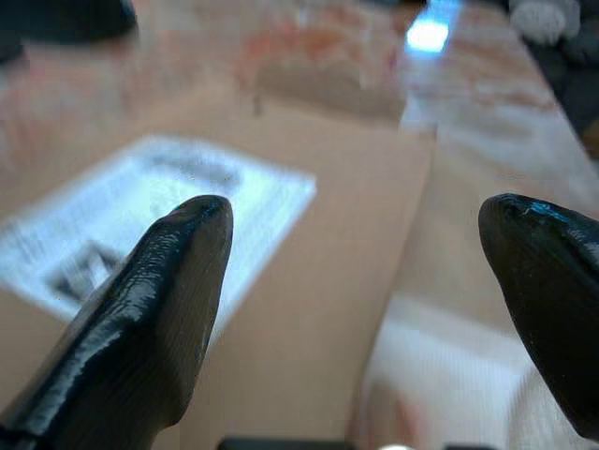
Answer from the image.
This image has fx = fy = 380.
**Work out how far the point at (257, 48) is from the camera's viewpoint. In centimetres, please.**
Its depth is about 34.7 cm.

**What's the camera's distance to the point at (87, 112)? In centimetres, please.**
Depth: 22.5 cm.

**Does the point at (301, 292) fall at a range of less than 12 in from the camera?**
yes

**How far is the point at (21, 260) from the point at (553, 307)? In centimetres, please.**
Approximately 16.1 cm.

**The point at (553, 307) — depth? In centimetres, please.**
I'd say 7.2 cm.

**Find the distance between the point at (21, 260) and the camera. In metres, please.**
I'd say 0.136 m.

